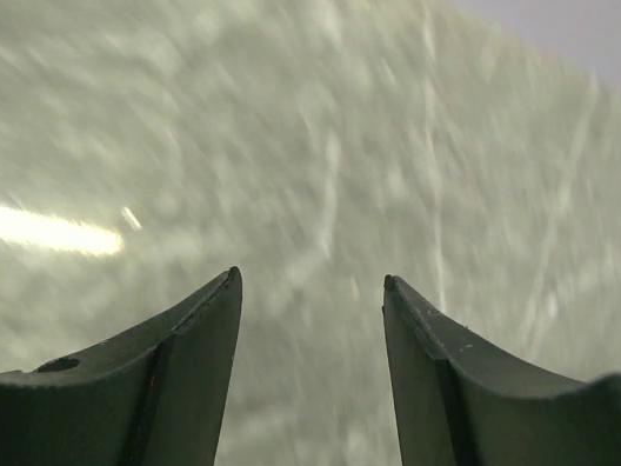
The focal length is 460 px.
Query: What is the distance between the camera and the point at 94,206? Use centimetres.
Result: 31.3 cm
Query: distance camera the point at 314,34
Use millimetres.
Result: 387 mm
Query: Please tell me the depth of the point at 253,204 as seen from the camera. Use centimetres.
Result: 35.6 cm
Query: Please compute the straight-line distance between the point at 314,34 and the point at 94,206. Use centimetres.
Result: 22.3 cm
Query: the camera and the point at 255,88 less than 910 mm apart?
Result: yes
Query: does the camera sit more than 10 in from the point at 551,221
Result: yes
